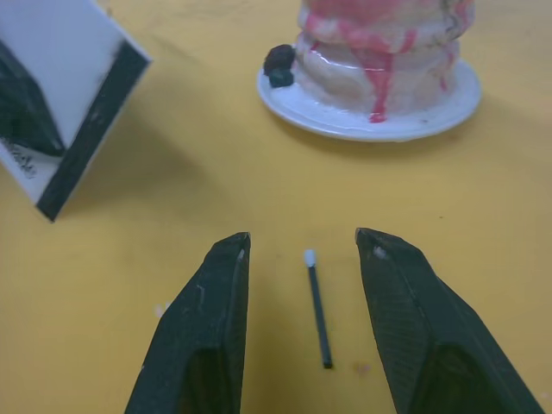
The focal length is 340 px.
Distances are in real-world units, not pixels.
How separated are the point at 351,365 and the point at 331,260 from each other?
3.6 cm

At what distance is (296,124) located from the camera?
0.164 metres

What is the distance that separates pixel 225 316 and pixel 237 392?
0.018m

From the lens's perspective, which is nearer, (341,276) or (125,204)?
(341,276)

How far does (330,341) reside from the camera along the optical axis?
0.102 metres

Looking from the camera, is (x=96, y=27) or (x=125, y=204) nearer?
(x=96, y=27)

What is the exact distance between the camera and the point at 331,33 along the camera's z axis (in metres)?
0.148

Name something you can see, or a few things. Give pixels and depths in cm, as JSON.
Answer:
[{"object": "matches", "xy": [318, 304], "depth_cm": 11.0}]

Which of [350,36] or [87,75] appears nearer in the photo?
[87,75]

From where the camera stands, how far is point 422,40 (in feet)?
0.451

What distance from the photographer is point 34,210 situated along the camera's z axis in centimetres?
14.7

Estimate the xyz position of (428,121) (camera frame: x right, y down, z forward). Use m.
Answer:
(0.071, -0.039, 0.156)

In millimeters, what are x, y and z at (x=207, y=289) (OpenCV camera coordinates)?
(-14, 18, 71)

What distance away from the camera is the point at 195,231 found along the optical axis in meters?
0.133

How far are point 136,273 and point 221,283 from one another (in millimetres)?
63

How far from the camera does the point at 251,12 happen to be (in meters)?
0.319

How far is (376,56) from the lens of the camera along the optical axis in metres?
0.144

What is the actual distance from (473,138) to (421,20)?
0.228 ft
